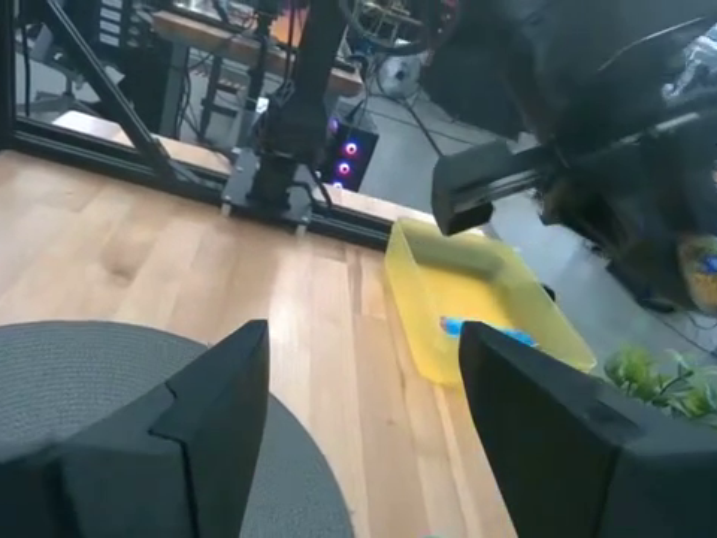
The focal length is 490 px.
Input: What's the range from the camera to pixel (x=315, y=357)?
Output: 0.48 m
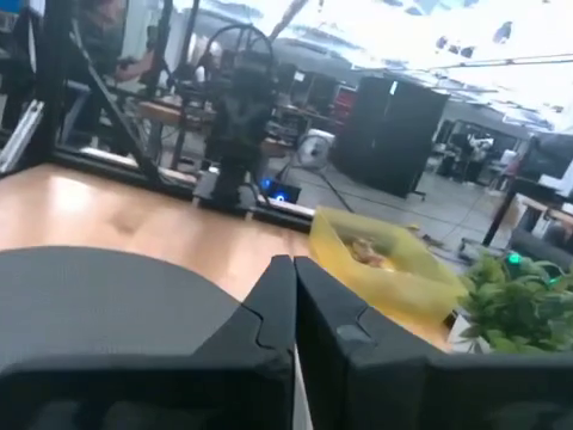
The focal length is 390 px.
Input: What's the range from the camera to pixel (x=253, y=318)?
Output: 0.07 m
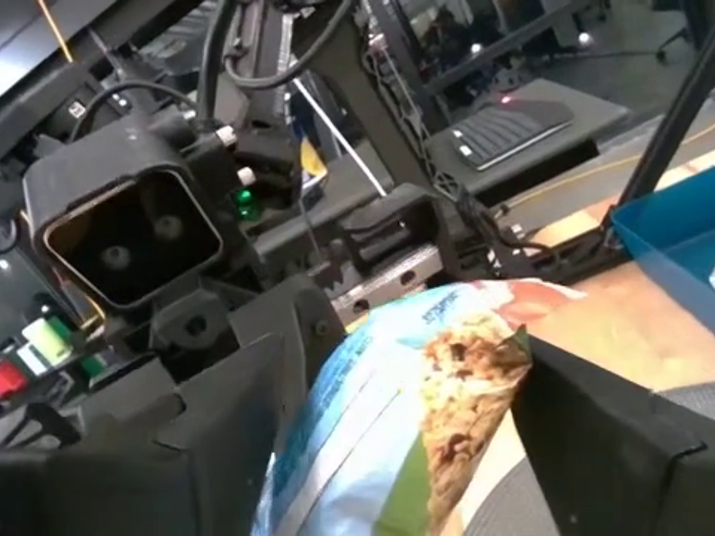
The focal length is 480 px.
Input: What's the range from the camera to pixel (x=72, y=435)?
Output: 0.14 m
